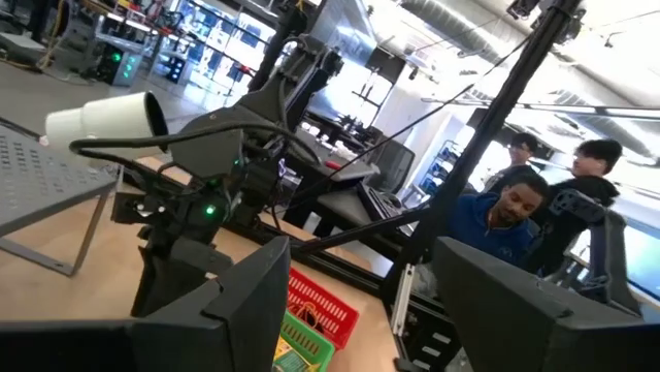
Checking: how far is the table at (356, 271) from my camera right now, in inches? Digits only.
31.5
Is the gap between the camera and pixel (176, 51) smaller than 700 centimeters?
Yep
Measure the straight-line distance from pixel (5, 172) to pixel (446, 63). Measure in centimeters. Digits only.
504.6
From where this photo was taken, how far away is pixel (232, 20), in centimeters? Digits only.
454.6
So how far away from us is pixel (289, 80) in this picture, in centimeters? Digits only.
47.5
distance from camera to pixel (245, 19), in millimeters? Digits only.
4552
